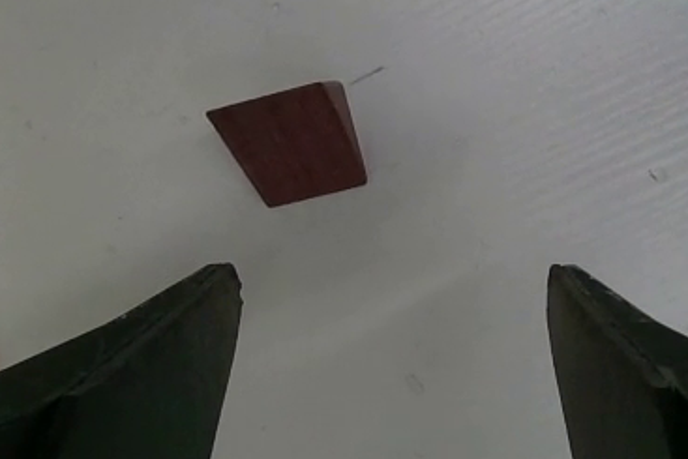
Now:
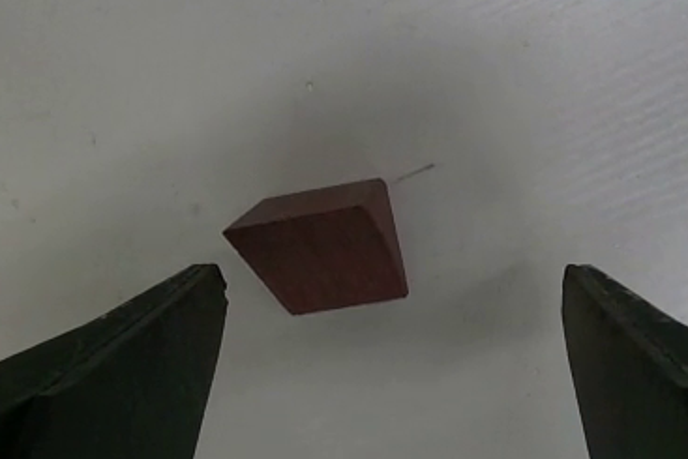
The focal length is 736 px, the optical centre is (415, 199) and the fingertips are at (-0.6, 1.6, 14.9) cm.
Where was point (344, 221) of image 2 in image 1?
[309, 102]
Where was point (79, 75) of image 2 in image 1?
[82, 9]
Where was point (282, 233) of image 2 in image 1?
[256, 114]
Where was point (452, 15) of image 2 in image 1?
out of view
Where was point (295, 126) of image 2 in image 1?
[265, 40]
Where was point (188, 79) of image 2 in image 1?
[174, 7]
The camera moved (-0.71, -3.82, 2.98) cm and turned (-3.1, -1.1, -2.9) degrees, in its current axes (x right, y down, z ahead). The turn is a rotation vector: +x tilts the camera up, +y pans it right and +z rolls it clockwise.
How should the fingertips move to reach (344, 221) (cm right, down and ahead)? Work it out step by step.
Match in image 1: (309, 102)
Lens distortion: small
Corrected for the turn = (309, 102) rotated by (3.1, 1.1, 2.9) degrees = (329, 57)
Parallax in y = 57 − 221 = -164 px
Pixels from centre = 57 − 199 = -142 px
Depth = (focal length × move down − pixels from centre × move ahead) / parallax = (736 × (-3.82) − (-142) × 2.98) / (-164) = (-2811.52 − (-423.16)) / (-164) = -2388.36 / (-164) = 14.6 cm
Right of the camera = (x − centre x) × depth / focal length = (344 − 415) × 14.6 / 736 = -1.4 cm
Down from the camera = (y − centre y) × depth / focal length = (221 − 199) × 14.6 / 736 = 0.4 cm
From the fingertips = (right, down, depth) − fingertips = (-1.4, 0.4, 14.6) − (-0.6, 1.6, 14.9) = (-0.8, -1.2, -0.3) cm
Between the fingers? maybe
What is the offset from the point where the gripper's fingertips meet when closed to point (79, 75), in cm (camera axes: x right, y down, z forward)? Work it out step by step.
Match in image 1: (82, 9)
Lens distortion: small
Corrected for the turn = (82, 9) rotated by (3.1, 1.1, 2.9) degrees = (105, -49)
Parallax in y = -49 − 75 = -124 px
Pixels from centre = -49 − 199 = -248 px
Depth = (focal length × move down − pixels from centre × move ahead) / parallax = (736 × (-3.82) − (-248) × 2.98) / (-124) = (-2811.52 − (-739.04)) / (-124) = -2072.48 / (-124) = 16.7 cm
Right of the camera = (x − centre x) × depth / focal length = (79 − 415) × 16.7 / 736 = -7.6 cm
Down from the camera = (y − centre y) × depth / focal length = (75 − 199) × 16.7 / 736 = -2.8 cm
From the fingertips = (right, down, depth) − fingertips = (-7.6, -2.8, 16.7) − (-0.6, 1.6, 14.9) = (-7.0, -4.4, 1.8) cm
Between the fingers? no
